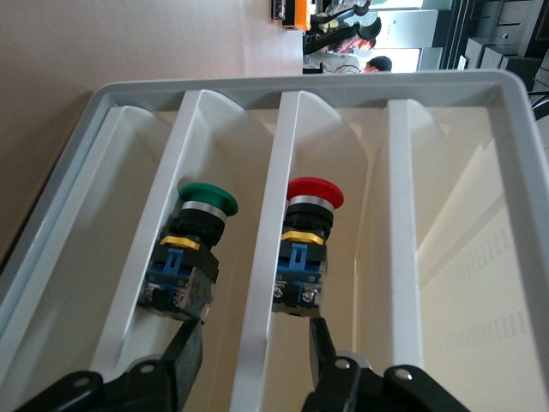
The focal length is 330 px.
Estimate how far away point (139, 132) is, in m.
0.25
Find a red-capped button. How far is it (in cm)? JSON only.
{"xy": [310, 186], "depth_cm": 19.7}
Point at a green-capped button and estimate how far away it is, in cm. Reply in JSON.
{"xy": [212, 195], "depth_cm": 19.6}
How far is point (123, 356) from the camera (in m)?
0.15
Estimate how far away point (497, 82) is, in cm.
19.8
